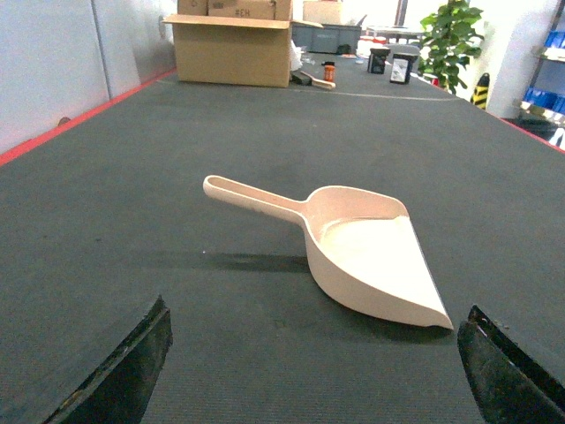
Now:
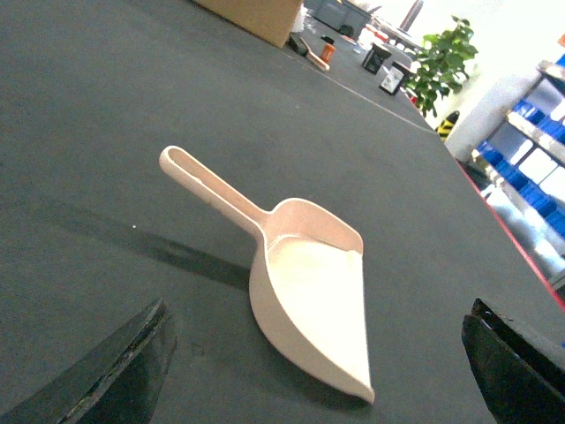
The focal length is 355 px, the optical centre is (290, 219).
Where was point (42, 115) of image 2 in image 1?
[116, 200]
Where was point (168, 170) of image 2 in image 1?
[212, 194]
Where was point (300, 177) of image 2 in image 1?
[333, 176]
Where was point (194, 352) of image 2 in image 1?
[277, 326]
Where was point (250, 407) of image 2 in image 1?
[337, 355]
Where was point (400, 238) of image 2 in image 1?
[447, 195]
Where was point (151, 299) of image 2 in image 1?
[231, 297]
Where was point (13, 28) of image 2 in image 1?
[82, 153]
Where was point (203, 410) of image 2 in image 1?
[297, 364]
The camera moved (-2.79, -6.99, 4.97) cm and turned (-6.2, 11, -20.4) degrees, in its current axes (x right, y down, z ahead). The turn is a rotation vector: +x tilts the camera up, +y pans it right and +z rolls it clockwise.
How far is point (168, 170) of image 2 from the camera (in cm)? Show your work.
In image 1: (212, 194)
Lens distortion: small
With the camera's turn undone = (212, 194) rotated by (6.2, -11, 20.4) degrees = (158, 112)
Disparity in y = 112 − 170 = -58 px
Pixels from centre = 112 − 219 = -107 px
Depth = (focal length × move down − pixels from centre × move ahead) ÷ disparity = (355 × (-6.99) − (-107) × 4.97) ÷ (-58) = (-2481.45 − (-531.79)) ÷ (-58) = -1949.66 ÷ (-58) = 33.6 cm
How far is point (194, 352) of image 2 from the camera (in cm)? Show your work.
In image 1: (277, 326)
Lens distortion: small
With the camera's turn undone = (277, 326) rotated by (6.2, -11, 20.4) degrees = (179, 266)
Disparity in y = 266 − 352 = -86 px
Pixels from centre = 266 − 219 = 47 px
Depth = (focal length × move down − pixels from centre × move ahead) ÷ disparity = (355 × (-6.99) − 47 × 4.97) ÷ (-86) = (-2481.45 − 233.59) ÷ (-86) = -2715.04 ÷ (-86) = 31.6 cm
